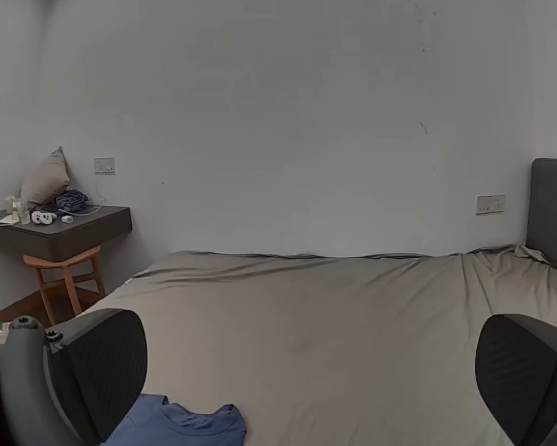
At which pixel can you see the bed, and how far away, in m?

x=353, y=339, 0.8 m

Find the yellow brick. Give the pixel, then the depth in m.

I'd need a view that shows the yellow brick, and this one doesn't.

